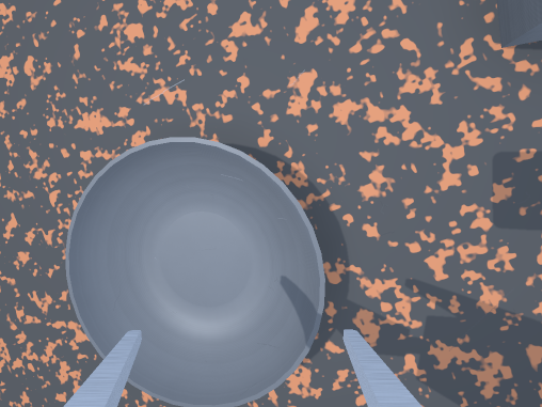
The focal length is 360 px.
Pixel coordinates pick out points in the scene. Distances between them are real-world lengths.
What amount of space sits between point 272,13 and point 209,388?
0.263m

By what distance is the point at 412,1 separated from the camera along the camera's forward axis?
228 millimetres

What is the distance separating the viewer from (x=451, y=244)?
245mm

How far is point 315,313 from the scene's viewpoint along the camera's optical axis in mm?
226

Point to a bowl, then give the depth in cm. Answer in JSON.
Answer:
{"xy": [196, 271], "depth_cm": 27.5}

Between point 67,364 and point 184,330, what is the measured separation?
0.416 feet

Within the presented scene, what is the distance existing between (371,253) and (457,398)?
11.1 centimetres

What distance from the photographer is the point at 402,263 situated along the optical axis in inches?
9.92

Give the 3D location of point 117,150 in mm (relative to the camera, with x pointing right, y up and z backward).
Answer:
(-122, 43, -277)

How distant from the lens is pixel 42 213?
0.978 feet

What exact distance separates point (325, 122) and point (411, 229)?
91mm

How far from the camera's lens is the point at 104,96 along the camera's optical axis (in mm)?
273

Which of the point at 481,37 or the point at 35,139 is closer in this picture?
the point at 481,37

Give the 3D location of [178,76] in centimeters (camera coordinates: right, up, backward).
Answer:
(-6.9, 9.5, -26.0)

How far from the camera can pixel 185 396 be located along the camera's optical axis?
252 mm

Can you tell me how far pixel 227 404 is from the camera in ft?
0.794
